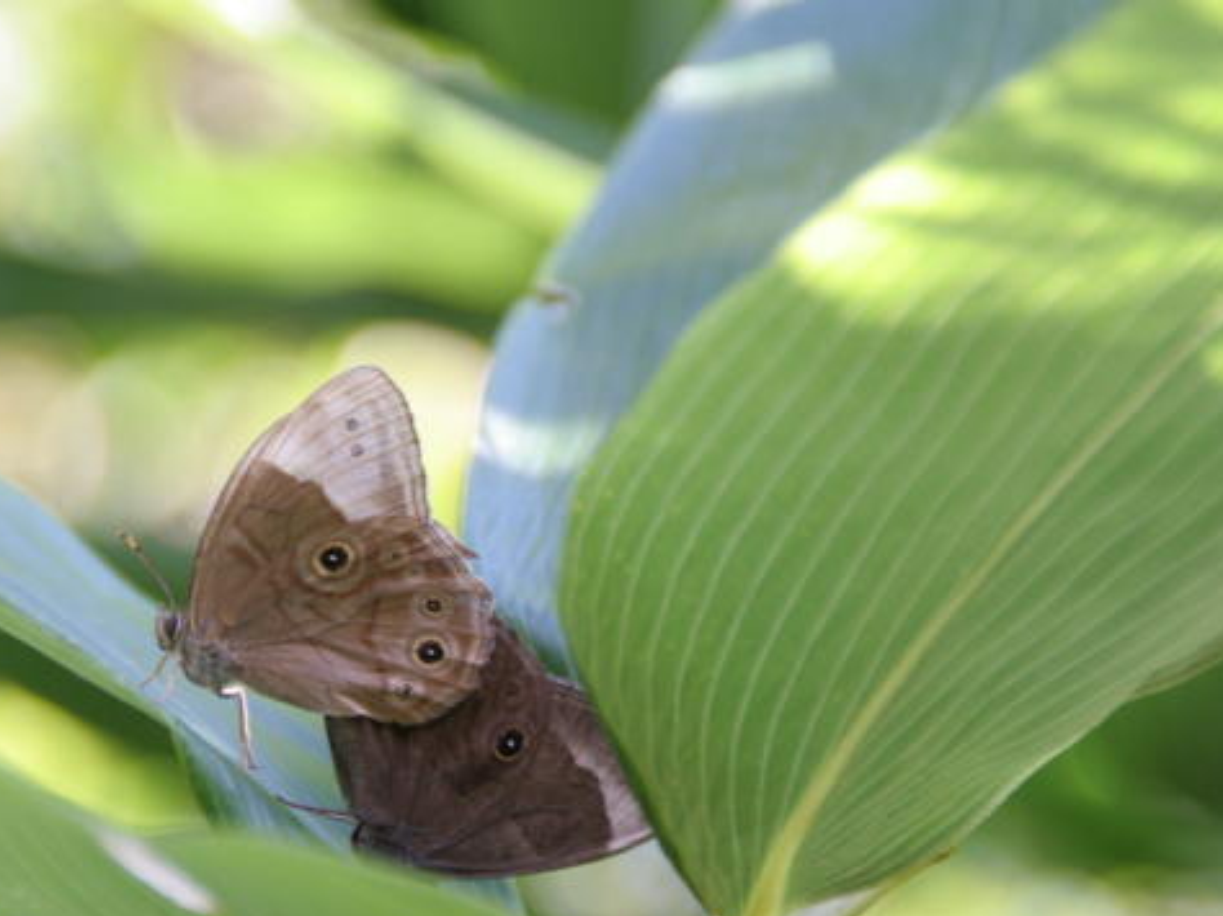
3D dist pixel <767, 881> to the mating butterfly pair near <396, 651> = 4.6 cm
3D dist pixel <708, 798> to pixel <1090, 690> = 3.2 cm
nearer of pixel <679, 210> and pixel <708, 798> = pixel <708, 798>
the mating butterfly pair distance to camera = 30.9 cm
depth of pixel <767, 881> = 28.0 cm
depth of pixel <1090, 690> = 27.2 cm
